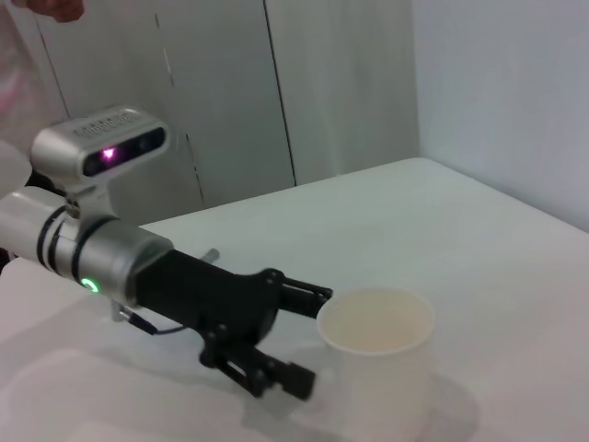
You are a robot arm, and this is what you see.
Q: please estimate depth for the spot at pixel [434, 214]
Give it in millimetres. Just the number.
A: 669
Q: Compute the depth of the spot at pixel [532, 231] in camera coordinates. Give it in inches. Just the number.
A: 23.7
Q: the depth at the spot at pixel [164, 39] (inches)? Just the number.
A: 60.3
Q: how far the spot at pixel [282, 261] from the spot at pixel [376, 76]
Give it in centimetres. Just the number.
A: 62.9
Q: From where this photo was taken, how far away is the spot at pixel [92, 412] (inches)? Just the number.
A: 16.8
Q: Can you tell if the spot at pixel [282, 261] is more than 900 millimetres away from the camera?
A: no
